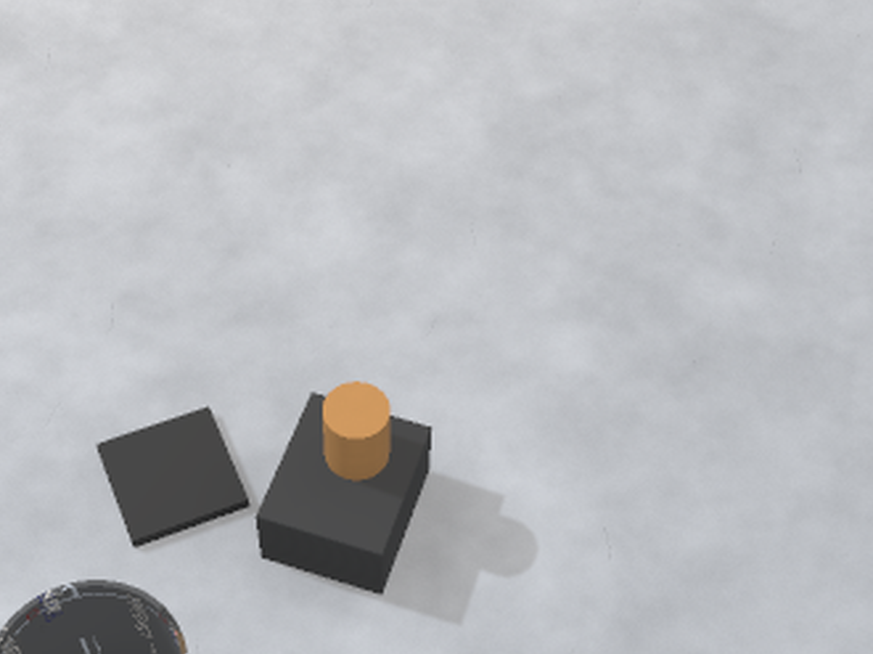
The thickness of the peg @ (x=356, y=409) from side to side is 3.0 centimeters.
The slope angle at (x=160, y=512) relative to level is 1 deg.
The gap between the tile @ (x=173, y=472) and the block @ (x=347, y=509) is 1.5 centimeters.
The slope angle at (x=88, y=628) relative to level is 90 deg.
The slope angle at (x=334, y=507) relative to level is 0 deg.
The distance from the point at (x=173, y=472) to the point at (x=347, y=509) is 10.0 centimeters.
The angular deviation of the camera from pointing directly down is 37 deg.
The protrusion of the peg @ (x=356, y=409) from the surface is 3.6 centimeters.
